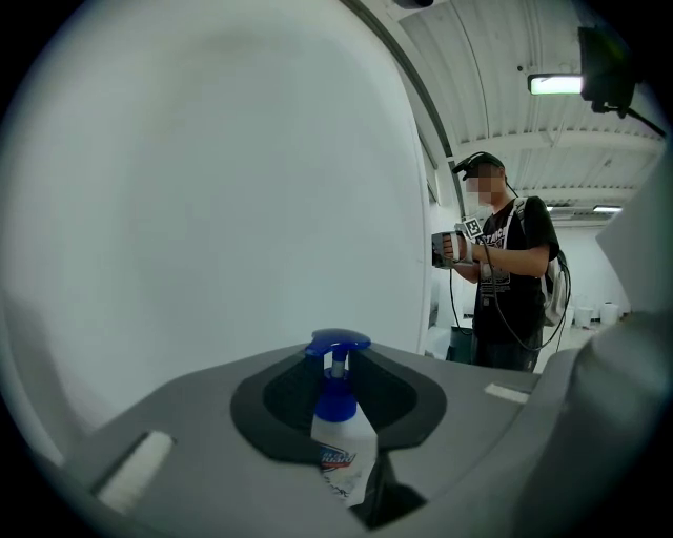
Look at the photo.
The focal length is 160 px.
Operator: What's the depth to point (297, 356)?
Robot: About 8.0 cm from the camera.
